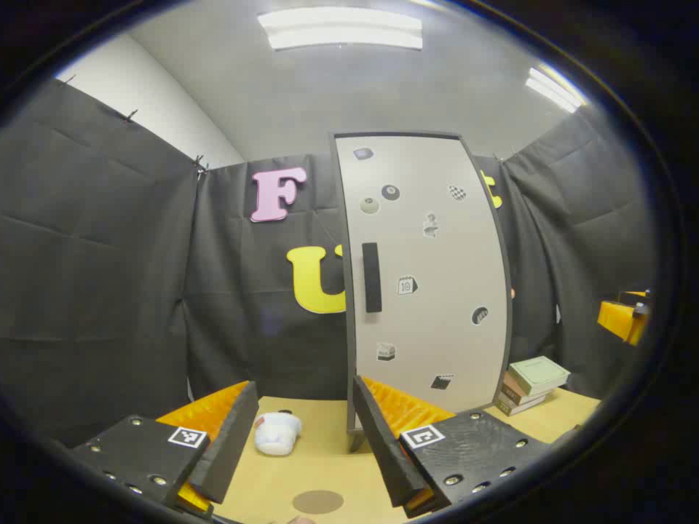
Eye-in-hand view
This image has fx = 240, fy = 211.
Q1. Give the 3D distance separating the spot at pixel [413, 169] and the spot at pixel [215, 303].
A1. 1011 millimeters

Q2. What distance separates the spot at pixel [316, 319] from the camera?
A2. 945 millimeters

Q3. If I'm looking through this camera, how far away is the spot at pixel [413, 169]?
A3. 560 millimeters

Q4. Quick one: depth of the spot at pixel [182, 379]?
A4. 748 millimeters

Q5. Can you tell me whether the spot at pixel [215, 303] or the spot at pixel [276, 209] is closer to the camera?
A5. The spot at pixel [215, 303]

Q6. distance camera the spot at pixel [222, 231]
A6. 1076 millimeters

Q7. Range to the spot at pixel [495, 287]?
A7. 477 millimeters

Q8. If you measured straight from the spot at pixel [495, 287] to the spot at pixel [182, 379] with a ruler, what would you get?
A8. 1277 millimeters

